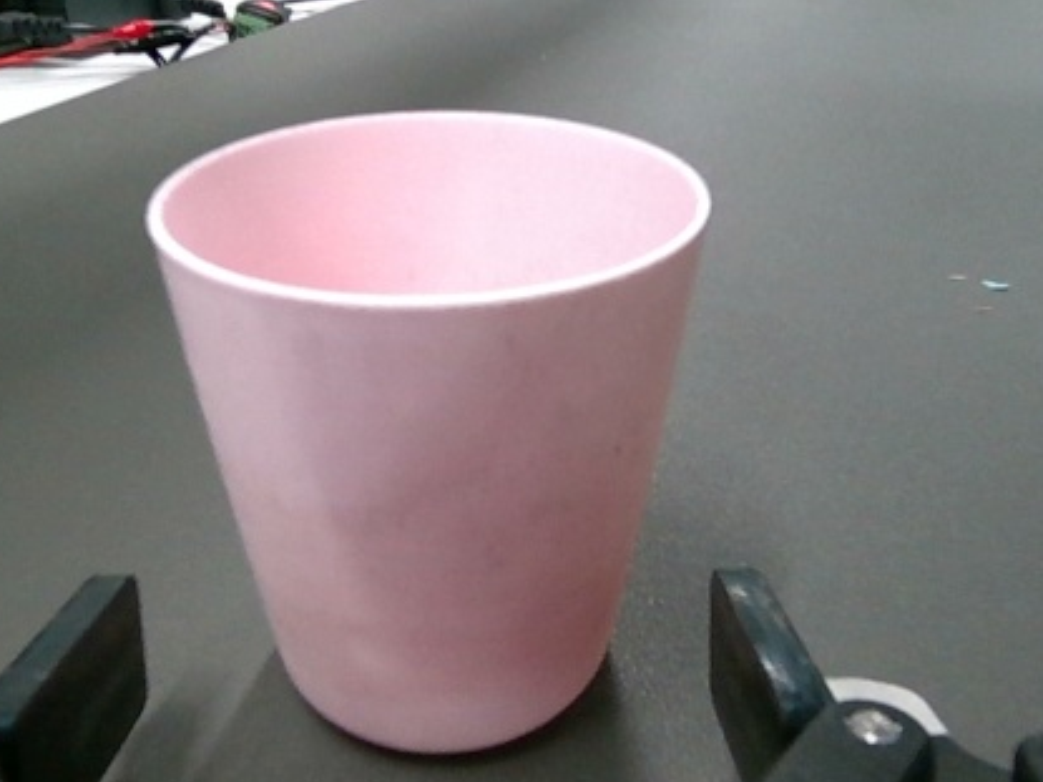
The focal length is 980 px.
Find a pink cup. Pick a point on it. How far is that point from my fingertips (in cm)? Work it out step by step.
Where the fingertips would meet: pixel (432, 638), depth ~ 16.4 cm
Pink cup: pixel (431, 302), depth ~ 10.0 cm
Forward = object depth - fingertip depth = 10.0 - 16.4 = -6.4 cm
Right of the fingertips ~ 0.4 cm
Down from the fingertips ~ -5.9 cm
Distance = sqrt(forward**2 + right**2 + down**2) = sqrt((-6.4)**2 + 0.4**2 + (-5.9)**2) = 8.7 cm
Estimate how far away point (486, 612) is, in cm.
12.9
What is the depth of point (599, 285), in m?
0.105
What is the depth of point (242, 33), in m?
0.667
